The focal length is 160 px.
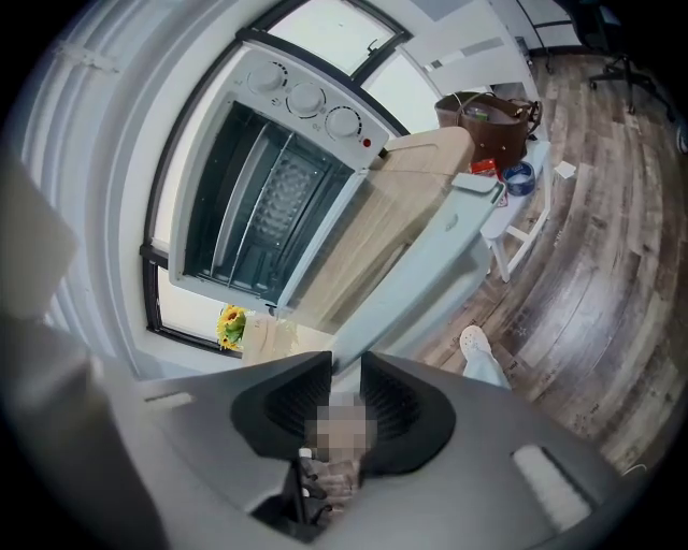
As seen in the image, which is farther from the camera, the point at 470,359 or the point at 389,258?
the point at 470,359

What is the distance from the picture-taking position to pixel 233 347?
45.8 cm

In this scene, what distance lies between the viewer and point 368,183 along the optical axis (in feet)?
0.800

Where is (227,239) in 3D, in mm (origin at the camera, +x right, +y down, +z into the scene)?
(-226, -65, 264)

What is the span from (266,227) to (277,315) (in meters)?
0.282

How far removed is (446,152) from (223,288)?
43.0 cm

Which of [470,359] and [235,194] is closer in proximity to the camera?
[235,194]

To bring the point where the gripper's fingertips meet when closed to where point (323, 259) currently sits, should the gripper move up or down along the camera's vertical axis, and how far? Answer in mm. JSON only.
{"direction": "up", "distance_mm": 79}

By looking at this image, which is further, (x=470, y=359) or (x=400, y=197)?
(x=470, y=359)

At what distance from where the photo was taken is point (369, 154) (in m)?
0.215

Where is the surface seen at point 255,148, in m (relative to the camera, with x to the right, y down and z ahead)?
(-0.136, -0.186, 0.188)

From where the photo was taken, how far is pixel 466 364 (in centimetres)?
56.6

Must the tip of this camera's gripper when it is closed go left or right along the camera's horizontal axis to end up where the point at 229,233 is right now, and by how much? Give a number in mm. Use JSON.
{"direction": "left", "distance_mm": 213}

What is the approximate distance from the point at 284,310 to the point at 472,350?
724 millimetres

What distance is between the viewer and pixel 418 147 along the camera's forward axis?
180 mm

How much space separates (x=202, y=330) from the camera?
1300 millimetres

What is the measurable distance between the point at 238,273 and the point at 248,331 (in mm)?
248

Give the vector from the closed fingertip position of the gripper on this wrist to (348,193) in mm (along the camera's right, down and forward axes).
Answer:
(11, -182, 140)

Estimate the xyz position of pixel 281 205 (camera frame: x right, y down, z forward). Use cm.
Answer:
(-19.5, -20.2, 44.3)

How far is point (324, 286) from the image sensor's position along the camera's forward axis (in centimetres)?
26.0

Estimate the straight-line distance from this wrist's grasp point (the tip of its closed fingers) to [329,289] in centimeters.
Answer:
14.1

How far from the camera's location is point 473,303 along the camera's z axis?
639 mm

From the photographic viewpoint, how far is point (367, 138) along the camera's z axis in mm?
199

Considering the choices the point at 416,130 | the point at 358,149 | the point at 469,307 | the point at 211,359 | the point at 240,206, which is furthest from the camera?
the point at 211,359

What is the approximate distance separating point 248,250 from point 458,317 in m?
0.902

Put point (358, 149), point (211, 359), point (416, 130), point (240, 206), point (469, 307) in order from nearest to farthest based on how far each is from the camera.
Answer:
1. point (358, 149)
2. point (240, 206)
3. point (469, 307)
4. point (416, 130)
5. point (211, 359)

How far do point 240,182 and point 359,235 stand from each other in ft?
0.679
